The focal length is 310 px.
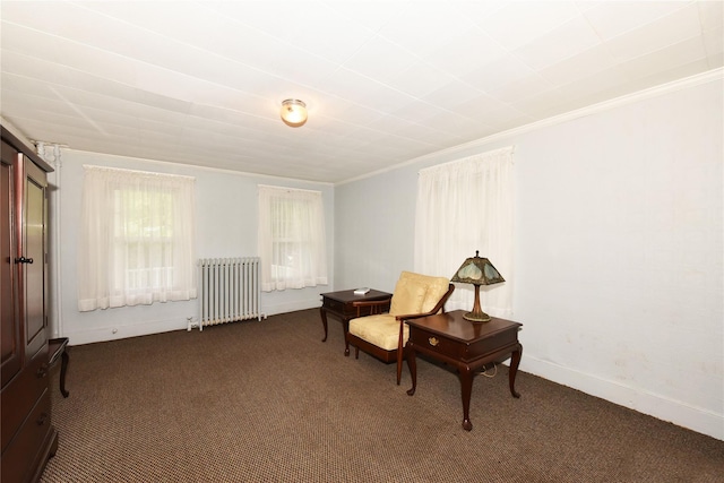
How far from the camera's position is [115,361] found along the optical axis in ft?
10.9

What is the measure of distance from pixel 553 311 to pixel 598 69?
197 centimetres

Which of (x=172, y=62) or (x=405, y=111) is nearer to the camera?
(x=172, y=62)

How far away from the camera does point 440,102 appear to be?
246cm

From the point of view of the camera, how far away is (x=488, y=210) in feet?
10.7

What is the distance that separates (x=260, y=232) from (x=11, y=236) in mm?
3596

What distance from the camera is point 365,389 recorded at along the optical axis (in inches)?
107

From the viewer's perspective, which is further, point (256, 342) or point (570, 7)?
point (256, 342)

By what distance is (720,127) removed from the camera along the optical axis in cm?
203

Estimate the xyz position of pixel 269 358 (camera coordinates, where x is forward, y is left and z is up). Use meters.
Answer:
(3.42, 1.02, -1.29)

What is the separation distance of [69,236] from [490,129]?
5041mm

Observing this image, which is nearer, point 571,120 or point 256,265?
point 571,120

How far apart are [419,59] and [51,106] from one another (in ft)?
9.66

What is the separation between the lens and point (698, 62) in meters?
1.94

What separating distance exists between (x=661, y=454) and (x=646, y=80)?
2.46 meters

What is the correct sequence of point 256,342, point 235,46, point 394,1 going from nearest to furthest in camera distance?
point 394,1
point 235,46
point 256,342

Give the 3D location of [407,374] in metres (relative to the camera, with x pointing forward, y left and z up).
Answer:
(3.03, -0.45, -1.31)

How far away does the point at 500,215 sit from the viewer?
3158 millimetres

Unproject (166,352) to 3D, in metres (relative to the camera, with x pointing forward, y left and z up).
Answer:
(3.60, 2.28, -1.30)

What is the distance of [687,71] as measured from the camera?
2.04m

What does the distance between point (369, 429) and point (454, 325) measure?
103 centimetres

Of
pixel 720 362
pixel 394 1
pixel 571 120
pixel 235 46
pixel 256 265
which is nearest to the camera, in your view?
pixel 394 1

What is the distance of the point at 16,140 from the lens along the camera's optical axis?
1.41 meters
